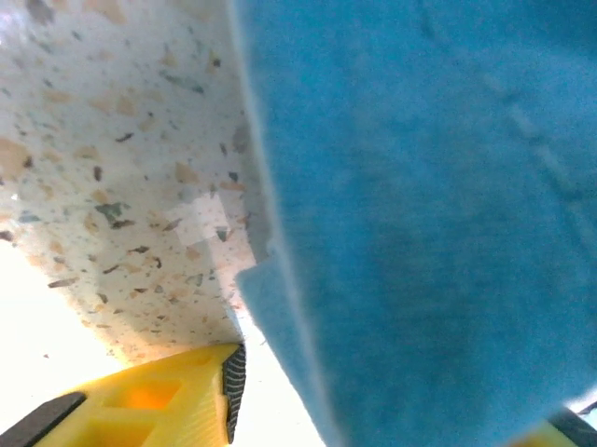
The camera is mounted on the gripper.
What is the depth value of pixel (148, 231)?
6.1cm

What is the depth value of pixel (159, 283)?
6.9cm

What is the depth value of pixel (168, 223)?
6.1cm

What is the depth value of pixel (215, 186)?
5.9cm

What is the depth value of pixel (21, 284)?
6.1cm

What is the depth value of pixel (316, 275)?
6.5cm

